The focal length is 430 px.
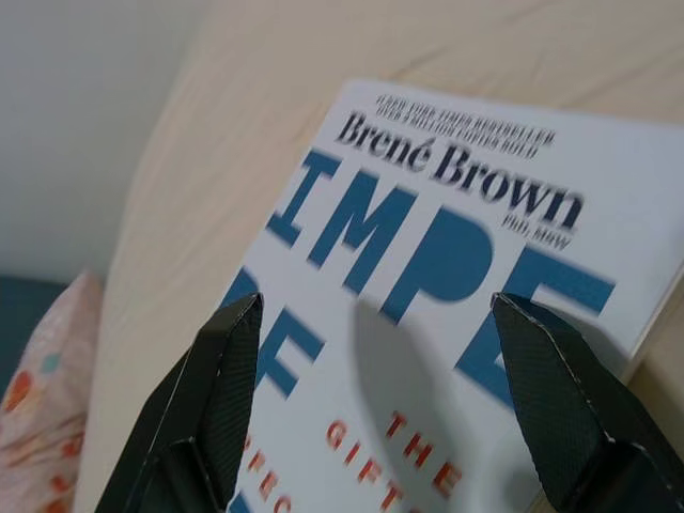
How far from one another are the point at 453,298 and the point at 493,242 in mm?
19

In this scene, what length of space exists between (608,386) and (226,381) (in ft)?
0.21

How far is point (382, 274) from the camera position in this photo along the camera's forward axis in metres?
0.14

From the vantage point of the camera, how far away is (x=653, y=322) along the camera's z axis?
92 mm

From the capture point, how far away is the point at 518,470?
9.8cm

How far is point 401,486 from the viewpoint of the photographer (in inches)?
4.57

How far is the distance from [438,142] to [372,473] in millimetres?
104

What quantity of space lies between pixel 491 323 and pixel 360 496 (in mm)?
62

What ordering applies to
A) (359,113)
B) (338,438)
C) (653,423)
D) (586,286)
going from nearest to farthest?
(653,423) < (586,286) < (338,438) < (359,113)

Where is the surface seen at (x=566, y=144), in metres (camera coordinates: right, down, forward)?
(0.060, -0.028, 0.116)

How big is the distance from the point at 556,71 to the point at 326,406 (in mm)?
124

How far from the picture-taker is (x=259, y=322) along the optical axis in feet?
0.36

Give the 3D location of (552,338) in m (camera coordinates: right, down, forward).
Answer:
(0.040, 0.017, 0.082)

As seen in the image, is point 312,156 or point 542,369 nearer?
point 542,369

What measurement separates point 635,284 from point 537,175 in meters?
0.04

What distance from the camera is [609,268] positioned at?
0.329 feet

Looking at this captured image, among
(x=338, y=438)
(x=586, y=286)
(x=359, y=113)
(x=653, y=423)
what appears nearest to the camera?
(x=653, y=423)

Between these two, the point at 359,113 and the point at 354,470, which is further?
the point at 359,113

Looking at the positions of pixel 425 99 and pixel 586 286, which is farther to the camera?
pixel 425 99

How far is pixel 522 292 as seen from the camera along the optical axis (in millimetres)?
112

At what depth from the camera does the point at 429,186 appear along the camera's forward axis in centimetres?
14.1

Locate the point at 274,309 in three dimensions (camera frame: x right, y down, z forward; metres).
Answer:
(-0.027, 0.024, 0.173)

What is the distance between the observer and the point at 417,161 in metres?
0.15
